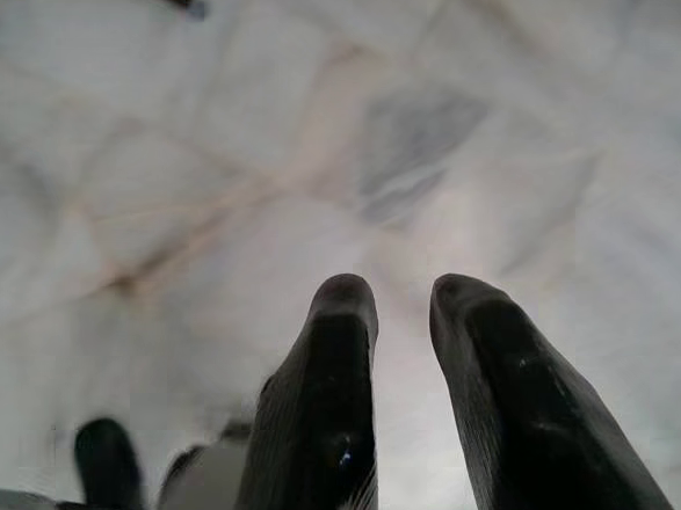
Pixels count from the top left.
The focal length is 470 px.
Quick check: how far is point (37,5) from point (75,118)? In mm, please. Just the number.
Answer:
225
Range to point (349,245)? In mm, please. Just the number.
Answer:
673
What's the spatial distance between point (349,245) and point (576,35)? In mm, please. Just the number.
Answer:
532
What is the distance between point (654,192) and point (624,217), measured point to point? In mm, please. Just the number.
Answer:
70
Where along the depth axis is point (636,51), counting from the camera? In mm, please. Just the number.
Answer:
776
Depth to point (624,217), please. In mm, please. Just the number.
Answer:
740
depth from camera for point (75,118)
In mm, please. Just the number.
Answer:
785
